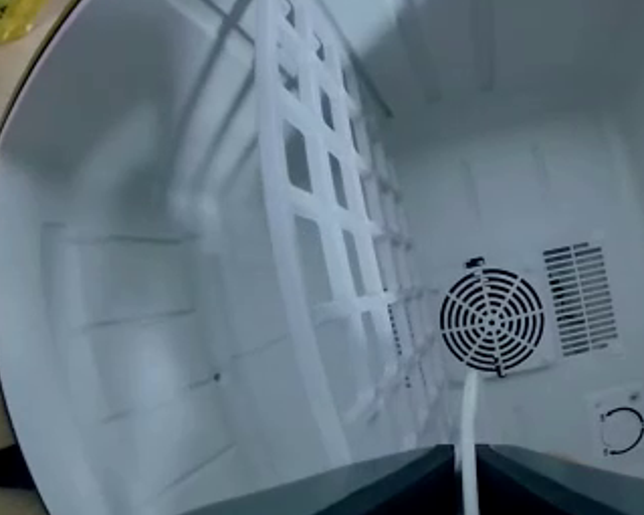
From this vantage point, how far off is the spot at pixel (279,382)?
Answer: ~27.5 cm
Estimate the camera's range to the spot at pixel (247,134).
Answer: ~23.3 cm
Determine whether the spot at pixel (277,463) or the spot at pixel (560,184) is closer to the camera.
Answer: The spot at pixel (560,184)
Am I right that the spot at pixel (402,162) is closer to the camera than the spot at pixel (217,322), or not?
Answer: Yes
